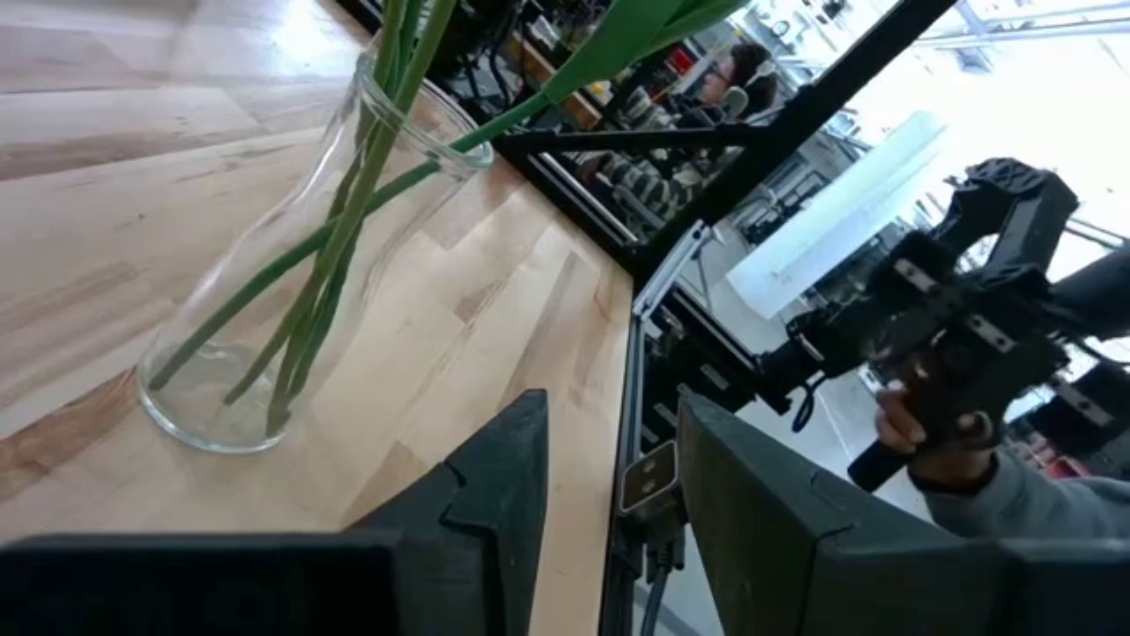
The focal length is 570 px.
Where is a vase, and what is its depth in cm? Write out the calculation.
Pixel: (209, 391)
Endpoints: (184, 441), (440, 92)
Apparent span = √((440 - 184)² + (441 - 92)²) = 433 px
Physical span ≈ 15.0 cm
Distance = focal length × physical span / apparent span = 570 × 15.0 / 433 = 19.7 cm
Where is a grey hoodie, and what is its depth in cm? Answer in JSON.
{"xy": [1014, 495], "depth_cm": 36.0}
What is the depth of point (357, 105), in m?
0.153
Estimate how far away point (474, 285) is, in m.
0.430
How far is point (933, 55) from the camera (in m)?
4.328
